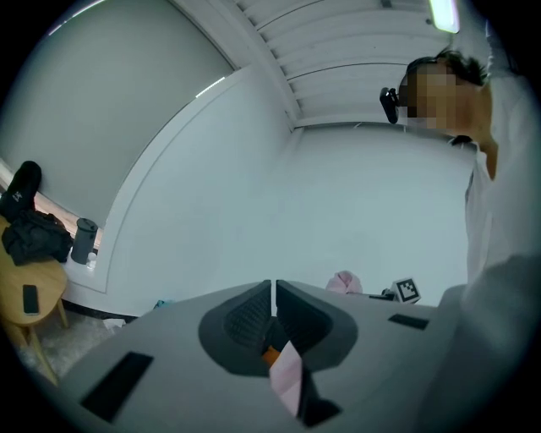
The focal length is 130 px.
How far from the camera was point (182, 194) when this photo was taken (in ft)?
2.45

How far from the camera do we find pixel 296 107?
1332 mm

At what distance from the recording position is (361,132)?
1.07 m

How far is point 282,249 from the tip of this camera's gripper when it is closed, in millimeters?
911

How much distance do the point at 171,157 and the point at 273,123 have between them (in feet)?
3.65

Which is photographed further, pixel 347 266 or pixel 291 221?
pixel 291 221

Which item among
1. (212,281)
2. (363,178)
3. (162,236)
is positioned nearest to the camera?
(162,236)

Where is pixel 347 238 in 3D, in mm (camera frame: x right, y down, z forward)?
(528, 147, 802)

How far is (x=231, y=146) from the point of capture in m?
0.95

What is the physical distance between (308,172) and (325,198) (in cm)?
34.9

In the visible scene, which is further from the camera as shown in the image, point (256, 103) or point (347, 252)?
point (256, 103)

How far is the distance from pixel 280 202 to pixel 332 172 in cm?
56.6

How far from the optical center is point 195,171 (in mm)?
785

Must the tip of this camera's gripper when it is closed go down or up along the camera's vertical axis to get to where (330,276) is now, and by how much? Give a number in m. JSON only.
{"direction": "down", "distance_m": 0.338}

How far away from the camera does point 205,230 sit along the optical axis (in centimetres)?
93.8

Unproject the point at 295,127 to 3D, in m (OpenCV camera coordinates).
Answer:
(0.337, -1.228, 1.522)

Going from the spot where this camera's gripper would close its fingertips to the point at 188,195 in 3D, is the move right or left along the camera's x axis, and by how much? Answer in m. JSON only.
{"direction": "left", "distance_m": 0.571}

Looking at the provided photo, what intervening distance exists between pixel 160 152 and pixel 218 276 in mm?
1111

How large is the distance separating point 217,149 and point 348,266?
49.10 inches

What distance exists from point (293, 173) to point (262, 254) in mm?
855

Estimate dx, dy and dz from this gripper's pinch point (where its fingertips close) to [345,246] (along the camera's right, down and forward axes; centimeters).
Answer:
(49.9, 14.9, 67.6)

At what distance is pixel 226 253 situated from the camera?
1.15 meters

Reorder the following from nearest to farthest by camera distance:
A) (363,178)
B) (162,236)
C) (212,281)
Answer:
(162,236) → (363,178) → (212,281)

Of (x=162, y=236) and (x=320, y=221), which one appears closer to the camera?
(x=162, y=236)

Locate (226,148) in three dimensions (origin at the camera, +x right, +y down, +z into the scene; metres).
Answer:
(-0.351, -0.549, 0.922)

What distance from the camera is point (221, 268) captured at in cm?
112.4

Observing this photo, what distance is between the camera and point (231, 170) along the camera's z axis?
1003 mm
